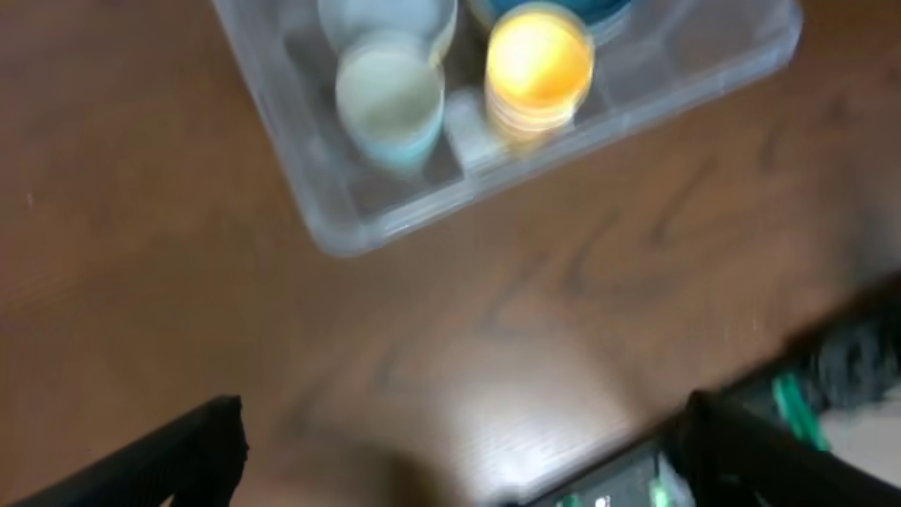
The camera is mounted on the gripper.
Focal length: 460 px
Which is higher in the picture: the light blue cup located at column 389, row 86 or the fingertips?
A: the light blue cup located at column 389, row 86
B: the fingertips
A
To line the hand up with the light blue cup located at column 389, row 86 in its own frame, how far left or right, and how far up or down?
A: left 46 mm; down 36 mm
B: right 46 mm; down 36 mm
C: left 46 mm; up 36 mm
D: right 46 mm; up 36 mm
C
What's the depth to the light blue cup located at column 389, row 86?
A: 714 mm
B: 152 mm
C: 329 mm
C
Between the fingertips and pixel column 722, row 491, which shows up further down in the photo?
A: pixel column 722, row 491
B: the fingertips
A
